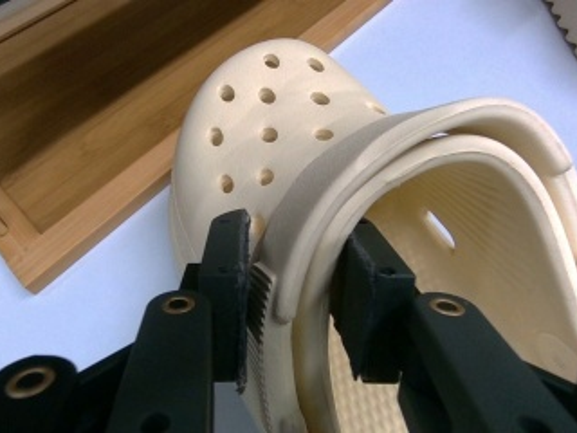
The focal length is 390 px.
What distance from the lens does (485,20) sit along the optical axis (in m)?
0.28

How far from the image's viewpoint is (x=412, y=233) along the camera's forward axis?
0.553 feet

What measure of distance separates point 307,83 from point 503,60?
0.559ft

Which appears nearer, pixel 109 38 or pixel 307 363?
pixel 307 363

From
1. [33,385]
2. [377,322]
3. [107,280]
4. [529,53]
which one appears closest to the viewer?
[33,385]

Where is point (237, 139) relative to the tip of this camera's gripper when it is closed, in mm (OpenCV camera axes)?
(-19, -36, 31)

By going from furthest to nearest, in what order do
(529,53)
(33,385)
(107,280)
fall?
1. (529,53)
2. (107,280)
3. (33,385)

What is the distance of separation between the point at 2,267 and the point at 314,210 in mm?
187

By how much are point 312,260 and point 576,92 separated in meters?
0.24

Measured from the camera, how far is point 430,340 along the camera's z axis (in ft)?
0.21

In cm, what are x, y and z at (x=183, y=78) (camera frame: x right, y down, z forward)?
(-7.0, -9.2, 25.4)

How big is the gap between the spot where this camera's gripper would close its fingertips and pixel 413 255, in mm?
76

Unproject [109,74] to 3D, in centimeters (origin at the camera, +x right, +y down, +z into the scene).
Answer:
(-12.3, -9.7, 25.8)

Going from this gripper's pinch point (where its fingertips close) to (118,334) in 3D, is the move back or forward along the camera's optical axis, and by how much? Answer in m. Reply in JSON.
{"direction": "forward", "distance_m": 0.058}

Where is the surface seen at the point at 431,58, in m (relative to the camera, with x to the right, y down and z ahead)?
(0.093, -0.104, 0.265)

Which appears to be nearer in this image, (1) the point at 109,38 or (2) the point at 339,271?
(2) the point at 339,271

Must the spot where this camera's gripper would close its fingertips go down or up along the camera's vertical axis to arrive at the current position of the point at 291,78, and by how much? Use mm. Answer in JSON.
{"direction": "up", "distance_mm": 65}

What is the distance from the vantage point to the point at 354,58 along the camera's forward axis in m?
0.27

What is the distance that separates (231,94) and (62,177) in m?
0.12

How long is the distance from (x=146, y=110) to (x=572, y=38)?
0.898 feet

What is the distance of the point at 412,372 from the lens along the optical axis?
0.07 meters

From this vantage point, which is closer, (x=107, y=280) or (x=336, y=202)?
(x=336, y=202)

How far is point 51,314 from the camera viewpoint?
0.580 feet

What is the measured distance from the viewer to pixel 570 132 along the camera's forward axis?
0.752ft

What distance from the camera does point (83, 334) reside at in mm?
172

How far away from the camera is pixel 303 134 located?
13.7cm
